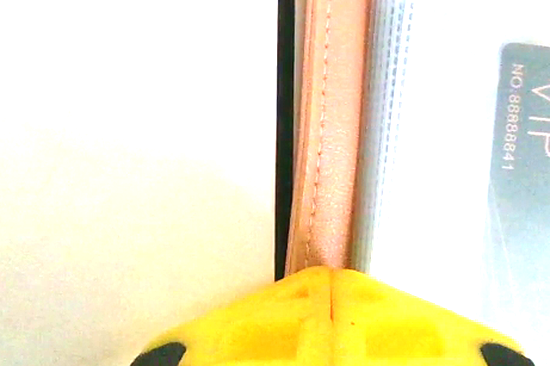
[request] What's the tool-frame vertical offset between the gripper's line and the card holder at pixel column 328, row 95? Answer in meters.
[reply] up by 0.036
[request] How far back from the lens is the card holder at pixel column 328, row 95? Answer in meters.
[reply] 0.092
